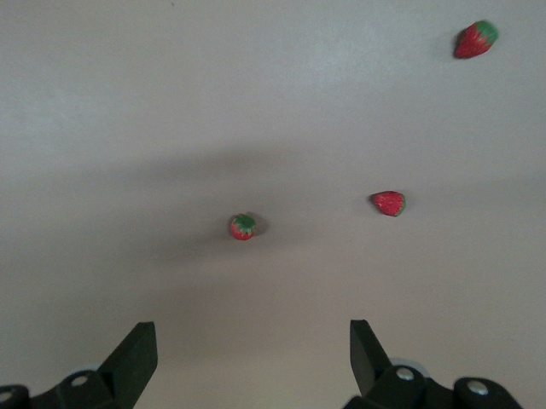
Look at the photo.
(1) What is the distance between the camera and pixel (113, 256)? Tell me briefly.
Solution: 0.449 metres, roughly.
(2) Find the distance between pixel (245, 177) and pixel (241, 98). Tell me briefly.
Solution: Looks like 0.094 metres.
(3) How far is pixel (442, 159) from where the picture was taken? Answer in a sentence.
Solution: The camera is 0.394 metres from pixel (442, 159).
